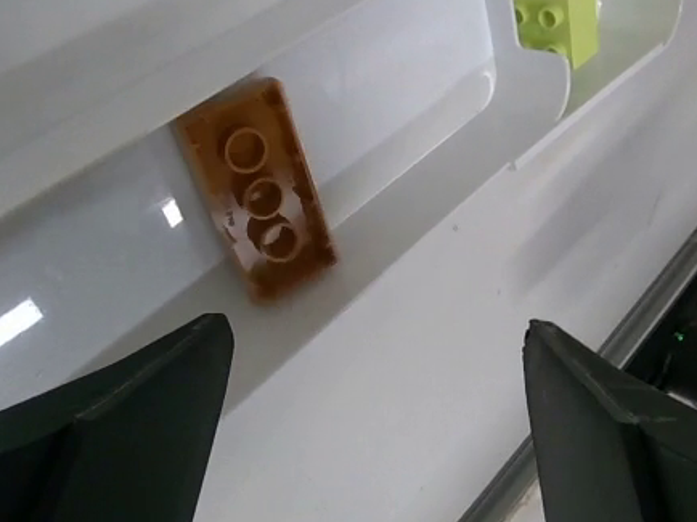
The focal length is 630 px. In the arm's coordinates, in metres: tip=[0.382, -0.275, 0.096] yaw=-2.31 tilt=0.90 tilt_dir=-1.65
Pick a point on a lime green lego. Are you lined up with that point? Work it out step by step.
Lime green lego: pixel (558, 7)
Where the gripper would land, going straight down: (231, 261)
Offset right in the image ≈ 0.146 m
Offset up in the image ≈ 0.073 m
Image right, in the arm's axes = (cos(yaw), sin(yaw)) = (cos(-2.31), sin(-2.31)) = (-0.674, -0.739)
Image up, in the arm's axes = (-sin(yaw), cos(yaw)) = (0.739, -0.674)
Move = offset right · image right + offset up · image up = 0.146 · (-0.674, -0.739) + 0.073 · (0.739, -0.674) = (-0.044, -0.157) m
Goal = tip + move = (0.382, -0.275) + (-0.044, -0.157) = (0.338, -0.432) m
Distance to move = √((-0.044)² + (-0.157)²) = 0.163 m
Lined up (within 0.02 m)? 0.163 ≥ 0.02, so no
